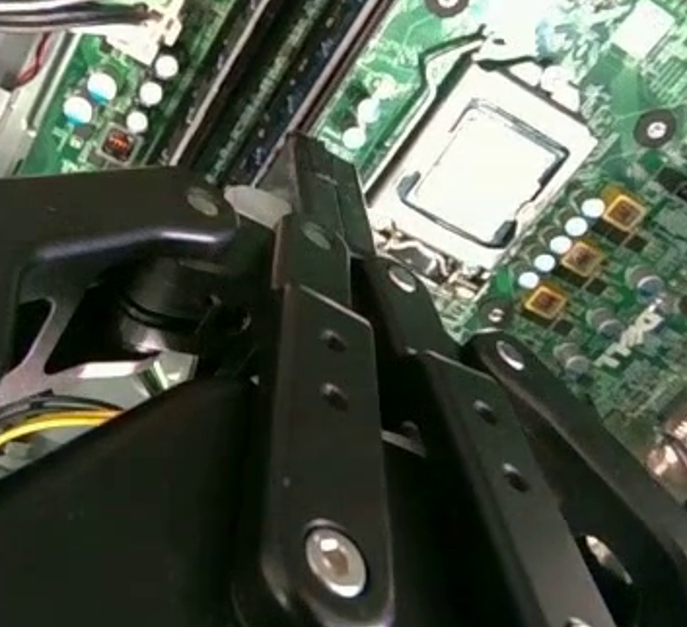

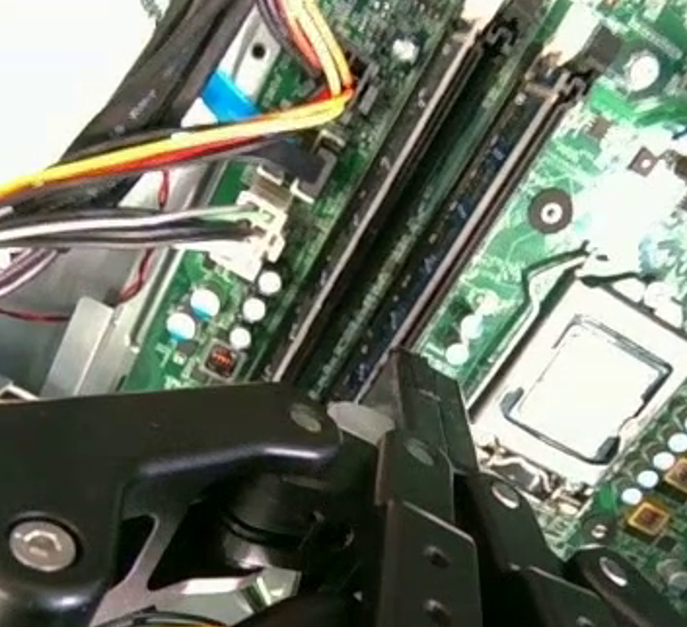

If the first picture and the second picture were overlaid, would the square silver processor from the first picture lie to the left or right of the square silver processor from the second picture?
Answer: left
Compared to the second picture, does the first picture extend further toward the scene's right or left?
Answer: right
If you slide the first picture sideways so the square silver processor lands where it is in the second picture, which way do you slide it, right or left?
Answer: right
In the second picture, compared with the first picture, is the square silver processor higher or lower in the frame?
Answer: lower
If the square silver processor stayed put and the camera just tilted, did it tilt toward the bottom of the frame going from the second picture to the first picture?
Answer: yes
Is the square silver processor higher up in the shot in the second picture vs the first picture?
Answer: no
